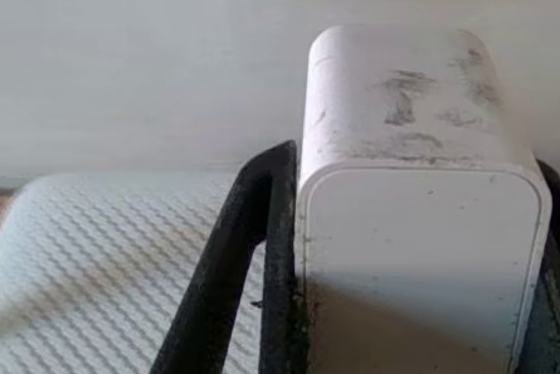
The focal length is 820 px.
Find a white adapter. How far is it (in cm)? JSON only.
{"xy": [424, 197], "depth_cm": 9.1}
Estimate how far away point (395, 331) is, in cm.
9.9
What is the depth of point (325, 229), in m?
0.09
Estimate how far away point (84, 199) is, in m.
0.27
